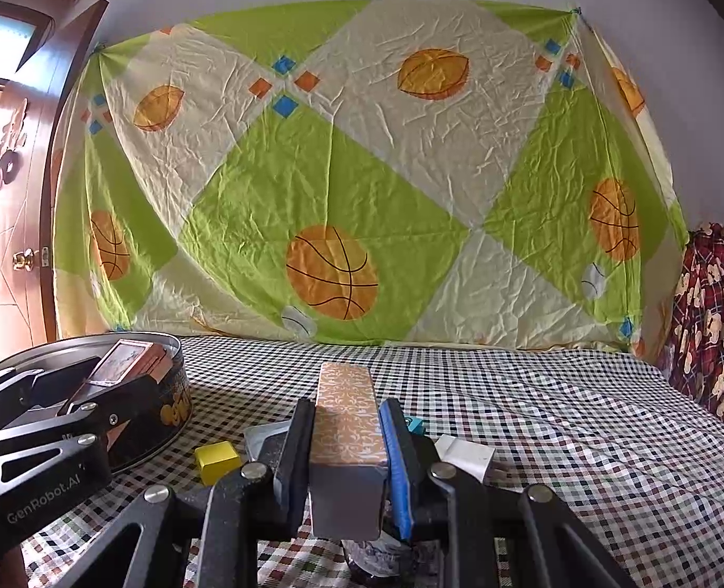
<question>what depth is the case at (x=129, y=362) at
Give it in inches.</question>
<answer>5.5 inches</answer>
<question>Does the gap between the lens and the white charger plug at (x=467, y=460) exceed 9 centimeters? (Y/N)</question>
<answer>Y</answer>
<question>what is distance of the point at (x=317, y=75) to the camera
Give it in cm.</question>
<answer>49.4 centimeters</answer>
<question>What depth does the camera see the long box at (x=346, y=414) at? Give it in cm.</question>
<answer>11.3 centimeters</answer>
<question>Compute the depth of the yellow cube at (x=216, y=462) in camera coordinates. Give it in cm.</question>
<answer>17.7 centimeters</answer>
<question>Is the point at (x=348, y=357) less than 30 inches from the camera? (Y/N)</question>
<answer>Y</answer>
